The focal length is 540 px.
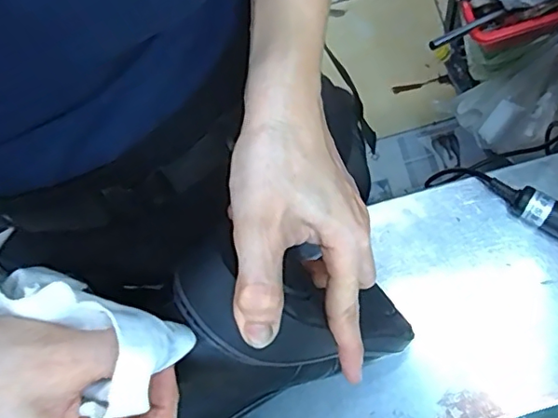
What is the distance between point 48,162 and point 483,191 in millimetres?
377

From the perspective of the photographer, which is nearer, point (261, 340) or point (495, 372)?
point (261, 340)

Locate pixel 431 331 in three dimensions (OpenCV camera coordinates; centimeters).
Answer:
(14.6, 11.7, 49.3)

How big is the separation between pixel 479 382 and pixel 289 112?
0.347 meters

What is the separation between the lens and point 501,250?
0.496 meters

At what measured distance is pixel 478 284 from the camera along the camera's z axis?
49.6 cm

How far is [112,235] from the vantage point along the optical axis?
357 millimetres

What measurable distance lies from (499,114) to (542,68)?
4.56 inches

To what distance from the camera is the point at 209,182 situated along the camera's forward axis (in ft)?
1.193

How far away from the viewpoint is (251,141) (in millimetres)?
252

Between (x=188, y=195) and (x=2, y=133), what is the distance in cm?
10.6

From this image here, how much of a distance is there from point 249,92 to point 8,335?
0.463 feet

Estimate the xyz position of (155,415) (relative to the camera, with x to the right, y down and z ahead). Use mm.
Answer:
(-54, 95, 260)

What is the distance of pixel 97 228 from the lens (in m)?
0.356

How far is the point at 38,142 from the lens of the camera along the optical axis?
0.962 ft

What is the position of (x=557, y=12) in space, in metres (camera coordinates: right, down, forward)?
(0.372, -0.264, 0.675)

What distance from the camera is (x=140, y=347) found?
0.766 feet

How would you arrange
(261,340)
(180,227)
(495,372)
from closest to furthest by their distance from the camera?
1. (261,340)
2. (180,227)
3. (495,372)

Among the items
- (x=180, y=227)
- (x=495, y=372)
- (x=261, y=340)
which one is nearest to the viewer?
(x=261, y=340)

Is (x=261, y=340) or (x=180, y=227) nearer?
(x=261, y=340)

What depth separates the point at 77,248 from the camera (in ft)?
1.184

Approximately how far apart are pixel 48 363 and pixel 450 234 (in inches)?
14.90
